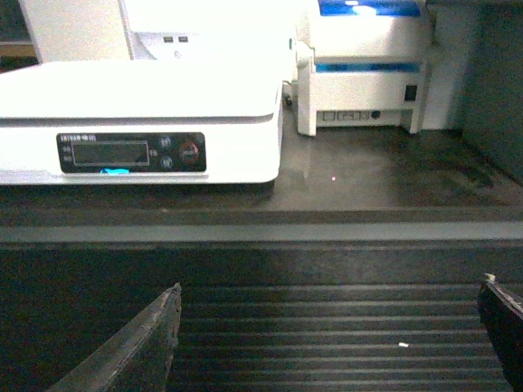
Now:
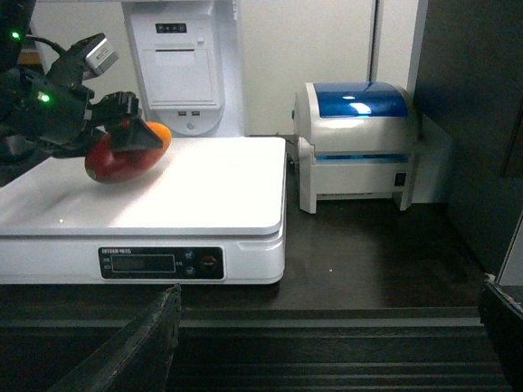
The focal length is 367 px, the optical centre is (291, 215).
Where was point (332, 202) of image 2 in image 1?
[334, 128]
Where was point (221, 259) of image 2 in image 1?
[203, 147]
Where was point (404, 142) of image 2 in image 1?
[415, 47]
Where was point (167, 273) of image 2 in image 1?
[140, 166]
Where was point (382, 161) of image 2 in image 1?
[390, 71]
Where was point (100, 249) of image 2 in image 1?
[59, 136]
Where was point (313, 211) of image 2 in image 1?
[313, 132]
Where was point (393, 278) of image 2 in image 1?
[406, 185]
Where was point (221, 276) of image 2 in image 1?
[203, 168]
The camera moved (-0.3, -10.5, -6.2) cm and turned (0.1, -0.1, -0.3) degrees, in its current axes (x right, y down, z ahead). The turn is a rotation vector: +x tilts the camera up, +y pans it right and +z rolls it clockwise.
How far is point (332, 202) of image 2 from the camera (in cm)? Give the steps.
In image 1: (334, 128)
Lens distortion: small
Corrected for the turn = (334, 128) rotated by (-0.1, 0.1, 0.3) degrees = (335, 129)
Shift in y = 129 - 202 = -73 px
Pixels from centre = 129 - 215 = -86 px
Depth = (focal length * move down - pixels from centre * move ahead) / shift = (367 * (-10.5) - (-86) * (-6.2)) / (-73) = (-3853.5 - 533.2) / (-73) = -4386.7 / (-73) = 60.1 cm
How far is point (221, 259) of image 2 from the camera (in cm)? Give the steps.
In image 1: (203, 147)
Lens distortion: small
Corrected for the turn = (203, 147) rotated by (-0.1, 0.1, 0.3) degrees = (204, 147)
Shift in y = 147 - 259 = -112 px
Pixels from centre = 147 - 215 = -68 px
Depth = (focal length * move down - pixels from centre * move ahead) / shift = (367 * (-10.5) - (-68) * (-6.2)) / (-112) = (-3853.5 - 421.6) / (-112) = -4275.1 / (-112) = 38.2 cm
